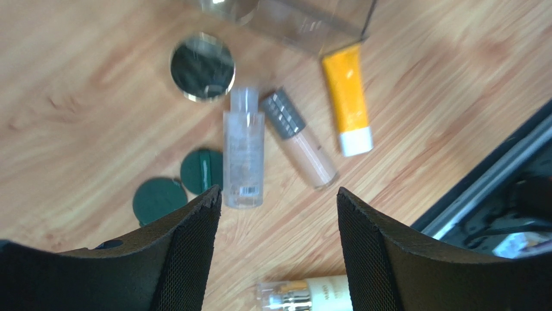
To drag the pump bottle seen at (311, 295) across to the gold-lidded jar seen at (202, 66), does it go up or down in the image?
up
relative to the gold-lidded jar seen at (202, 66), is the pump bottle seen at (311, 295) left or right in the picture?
right
